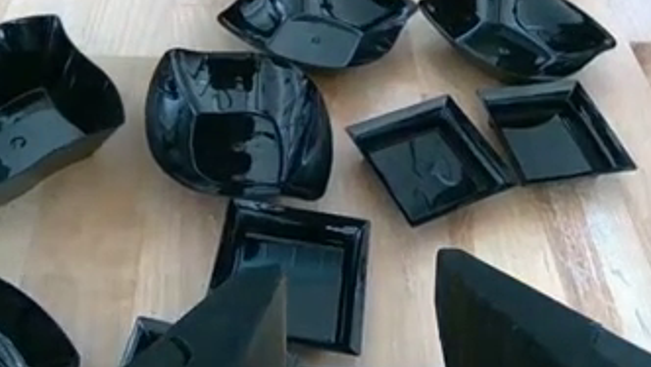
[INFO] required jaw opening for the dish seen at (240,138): 85 millimeters
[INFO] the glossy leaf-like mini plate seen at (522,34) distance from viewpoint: 368 millimeters
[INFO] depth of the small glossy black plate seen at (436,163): 312 millimeters
